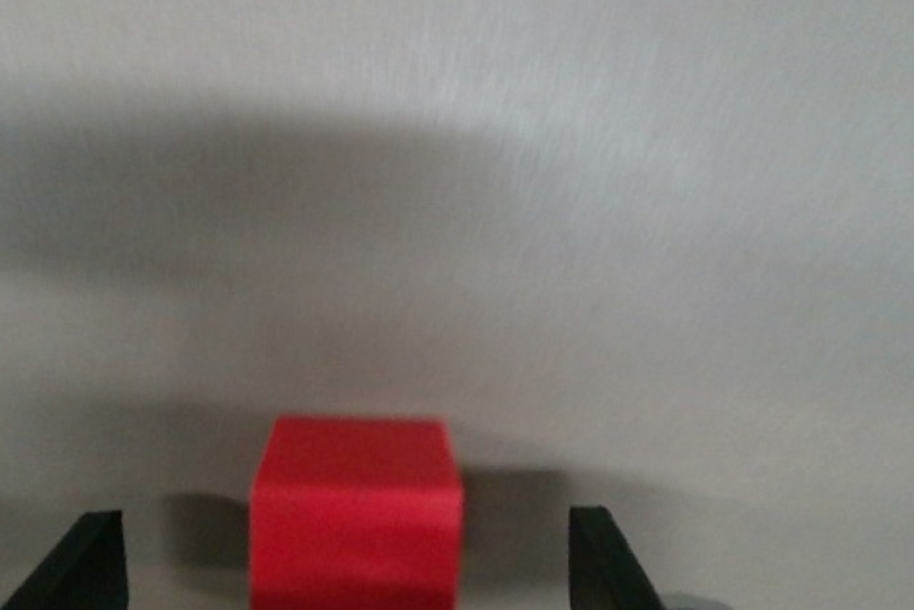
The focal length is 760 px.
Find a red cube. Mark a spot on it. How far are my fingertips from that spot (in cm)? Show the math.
Where the fingertips would meet: pixel (347, 522), depth ≈ 16.4 cm
Red cube: pixel (356, 509), depth ≈ 12.4 cm
Forward = object depth − fingertip depth = 12.4 − 16.4 = -4.0 cm
Right of the fingertips ≈ 0.4 cm
Down from the fingertips ≈ -1.7 cm
Straight-line distance = √(forward² + right² + down²) = √((-4.0)² + 0.4² + (-1.7)²) = 4.4 cm
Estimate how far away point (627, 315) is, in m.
0.152
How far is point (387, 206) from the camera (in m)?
0.148
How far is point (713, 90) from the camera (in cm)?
14.7
